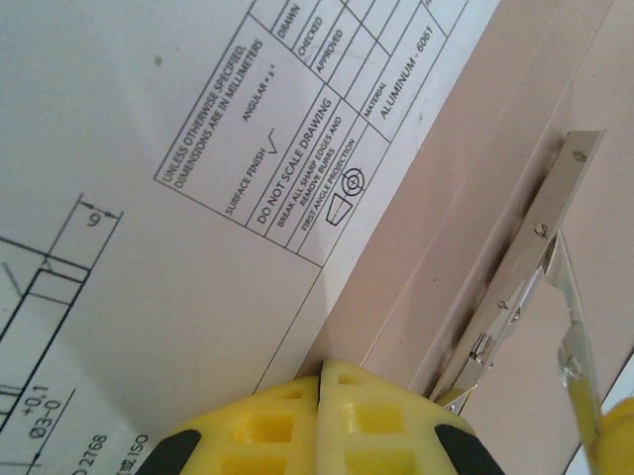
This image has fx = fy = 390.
[request] Give an estimate of the distance between the point at (x=480, y=358) and the point at (x=367, y=50). (Unit: cm)
[reply] 9.1
[request] Can you measure the point at (x=626, y=255) to the point at (x=501, y=188) in cm?
[reply] 11.5
[request] Estimate, in the real 3D scene, the distance from the point at (x=531, y=311) to the point at (x=179, y=383). (Unit: cm)
[reply] 11.7
